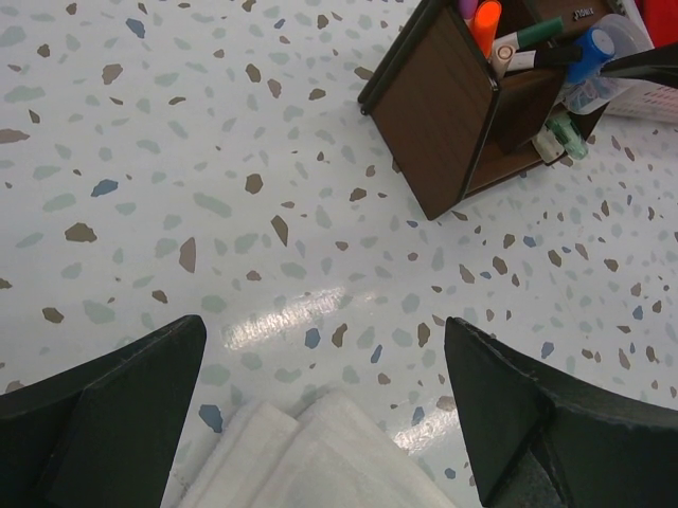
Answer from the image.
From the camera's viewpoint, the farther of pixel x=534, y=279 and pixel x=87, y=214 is pixel x=534, y=279.
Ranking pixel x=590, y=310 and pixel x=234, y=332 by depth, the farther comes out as pixel x=590, y=310.
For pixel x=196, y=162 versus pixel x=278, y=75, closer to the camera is pixel x=196, y=162.
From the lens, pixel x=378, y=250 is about 35.9 cm away.
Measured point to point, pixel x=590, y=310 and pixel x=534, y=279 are 7.1 cm apart.
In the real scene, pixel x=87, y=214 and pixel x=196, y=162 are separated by 8.8 cm, point to point.
